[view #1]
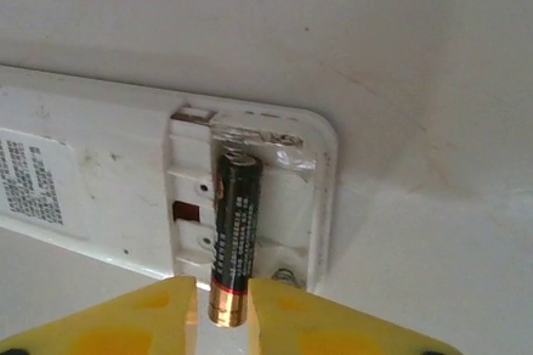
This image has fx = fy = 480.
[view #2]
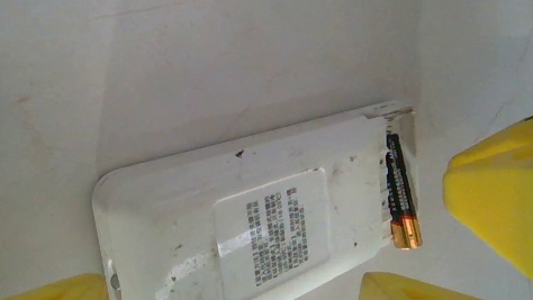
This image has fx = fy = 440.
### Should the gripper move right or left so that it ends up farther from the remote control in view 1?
right

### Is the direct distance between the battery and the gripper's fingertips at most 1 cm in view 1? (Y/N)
N

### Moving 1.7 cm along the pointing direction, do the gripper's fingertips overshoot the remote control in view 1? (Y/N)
N

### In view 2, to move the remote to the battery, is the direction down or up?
up

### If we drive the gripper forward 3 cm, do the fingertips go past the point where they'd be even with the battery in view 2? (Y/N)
N

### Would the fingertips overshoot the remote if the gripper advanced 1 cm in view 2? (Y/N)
N

